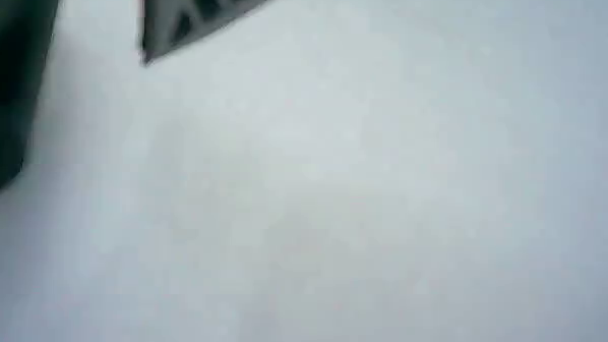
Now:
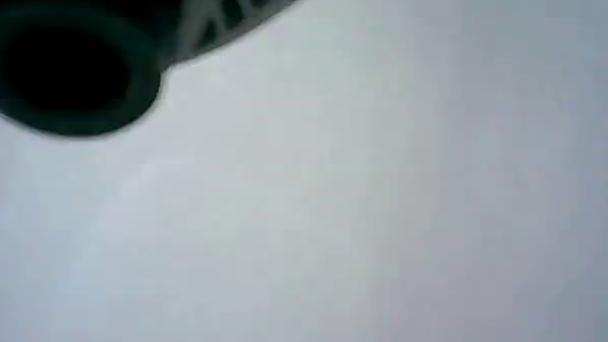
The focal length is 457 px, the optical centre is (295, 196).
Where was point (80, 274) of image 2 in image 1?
[115, 309]
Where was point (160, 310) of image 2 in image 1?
out of view
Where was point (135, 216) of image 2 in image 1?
[182, 244]
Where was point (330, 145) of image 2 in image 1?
[487, 150]
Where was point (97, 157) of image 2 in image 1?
[117, 168]
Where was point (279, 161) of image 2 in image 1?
[398, 173]
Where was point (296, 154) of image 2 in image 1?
[428, 163]
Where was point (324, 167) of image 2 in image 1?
[471, 182]
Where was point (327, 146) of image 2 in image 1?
[482, 151]
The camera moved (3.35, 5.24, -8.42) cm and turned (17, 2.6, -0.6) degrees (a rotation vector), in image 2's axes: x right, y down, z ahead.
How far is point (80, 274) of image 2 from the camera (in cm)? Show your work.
In image 1: (115, 309)
Lens distortion: small
With the camera's turn undone = (115, 309) rotated by (-17, -2.6, 0.6) degrees = (62, 471)
Disparity in y = 471 − 274 = 197 px
Pixels from centre = 471 − 196 = 275 px
Depth = (focal length × move down − pixels from centre × move ahead) / disparity = (457 × 5.24 − 275 × (-8.42)) / 197 = (2394.68 − (-2315.5)) / 197 = 4710.18 / 197 = 23.9 cm
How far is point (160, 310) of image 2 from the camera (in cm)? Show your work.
In image 1: out of view, so can't triangulate
Depth by eye ≈ 24.4 cm
